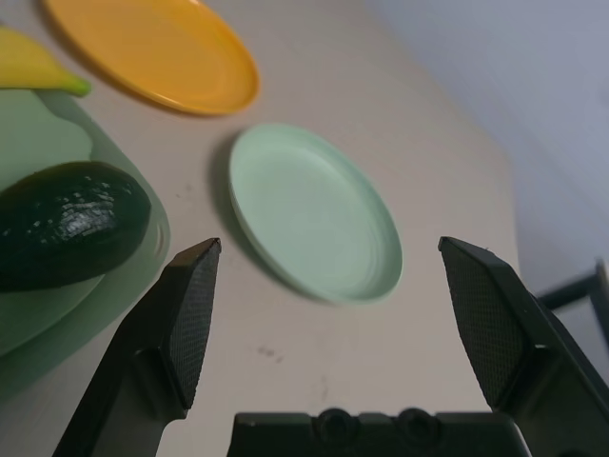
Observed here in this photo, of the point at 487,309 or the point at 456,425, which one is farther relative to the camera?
the point at 487,309

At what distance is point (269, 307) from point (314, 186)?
0.137 metres

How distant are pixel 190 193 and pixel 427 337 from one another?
9.63 inches

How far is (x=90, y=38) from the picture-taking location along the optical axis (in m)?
0.288

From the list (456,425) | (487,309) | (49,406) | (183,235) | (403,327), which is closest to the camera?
(456,425)

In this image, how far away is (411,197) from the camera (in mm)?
467

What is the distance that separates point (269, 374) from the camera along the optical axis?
0.237 m

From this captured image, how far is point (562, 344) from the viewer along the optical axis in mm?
75

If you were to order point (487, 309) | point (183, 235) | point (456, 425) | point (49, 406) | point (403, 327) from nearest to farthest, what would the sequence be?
point (456, 425) < point (487, 309) < point (49, 406) < point (183, 235) < point (403, 327)

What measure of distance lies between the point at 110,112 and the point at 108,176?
4.70 inches

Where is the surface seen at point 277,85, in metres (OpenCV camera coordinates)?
(-0.025, -0.163, 0.428)

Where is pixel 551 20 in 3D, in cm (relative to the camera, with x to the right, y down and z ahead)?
(51.0, -42.0, 75.1)

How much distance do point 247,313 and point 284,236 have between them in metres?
0.074

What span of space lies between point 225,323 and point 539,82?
895 millimetres

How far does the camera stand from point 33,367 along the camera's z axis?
0.172 meters

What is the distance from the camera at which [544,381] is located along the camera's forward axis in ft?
0.251

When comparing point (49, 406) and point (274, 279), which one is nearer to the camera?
point (49, 406)

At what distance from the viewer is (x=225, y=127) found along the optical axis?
1.116 ft

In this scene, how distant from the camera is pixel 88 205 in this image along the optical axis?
171 mm

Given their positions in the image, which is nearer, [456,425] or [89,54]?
[456,425]

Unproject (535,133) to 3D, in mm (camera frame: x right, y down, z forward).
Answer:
(550, -221, 867)

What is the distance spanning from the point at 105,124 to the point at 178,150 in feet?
0.177

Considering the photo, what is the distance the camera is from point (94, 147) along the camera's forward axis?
9.99 inches
